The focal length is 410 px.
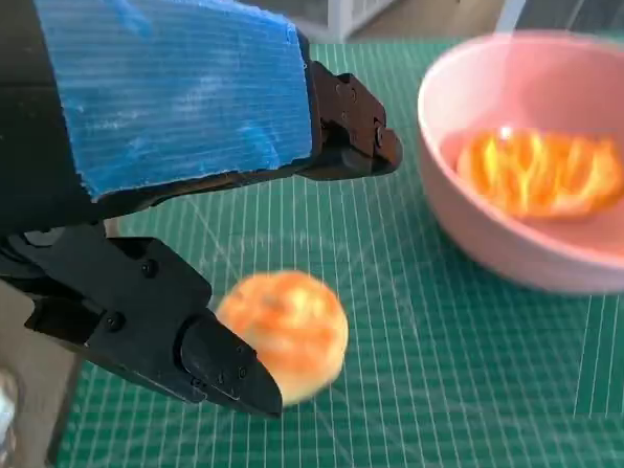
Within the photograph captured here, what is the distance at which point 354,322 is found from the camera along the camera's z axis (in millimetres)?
268

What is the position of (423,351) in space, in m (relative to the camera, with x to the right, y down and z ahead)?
(0.070, 0.073, 0.257)

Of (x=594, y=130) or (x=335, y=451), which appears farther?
(x=594, y=130)

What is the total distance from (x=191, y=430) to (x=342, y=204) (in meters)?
0.19

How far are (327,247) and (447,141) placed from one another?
0.385 ft

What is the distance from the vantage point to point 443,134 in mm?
294

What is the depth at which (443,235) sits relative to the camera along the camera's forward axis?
30.5cm

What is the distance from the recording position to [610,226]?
0.909 feet

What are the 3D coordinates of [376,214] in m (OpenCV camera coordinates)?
(0.050, -0.015, 0.317)

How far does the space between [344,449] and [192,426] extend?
88 mm

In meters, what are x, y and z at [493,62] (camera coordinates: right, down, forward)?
(0.131, -0.124, 0.291)

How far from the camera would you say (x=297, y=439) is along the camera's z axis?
23.0cm

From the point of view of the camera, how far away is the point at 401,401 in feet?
0.79

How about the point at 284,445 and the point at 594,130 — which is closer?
the point at 284,445

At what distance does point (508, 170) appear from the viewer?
26.9 cm

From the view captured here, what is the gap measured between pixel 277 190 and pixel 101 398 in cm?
18.8

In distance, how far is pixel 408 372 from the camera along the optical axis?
25.0 centimetres

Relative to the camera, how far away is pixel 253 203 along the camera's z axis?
0.33 metres

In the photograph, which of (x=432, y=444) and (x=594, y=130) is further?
(x=594, y=130)

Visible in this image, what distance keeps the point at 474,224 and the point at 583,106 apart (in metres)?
0.18

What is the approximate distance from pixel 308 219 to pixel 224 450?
165mm
